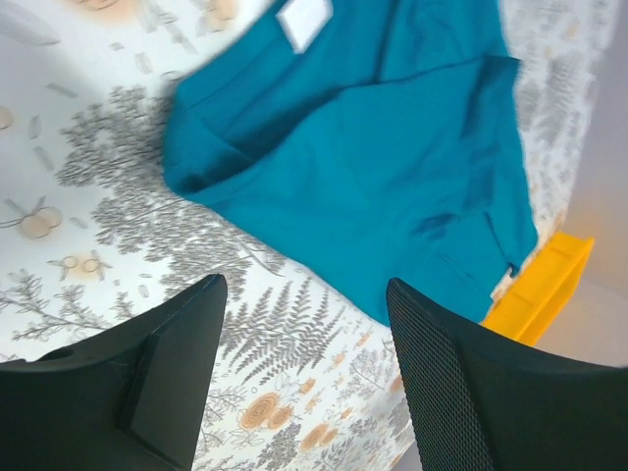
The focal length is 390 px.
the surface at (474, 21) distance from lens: 0.261 m
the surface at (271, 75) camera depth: 0.186 m
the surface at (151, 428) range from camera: 0.083 m
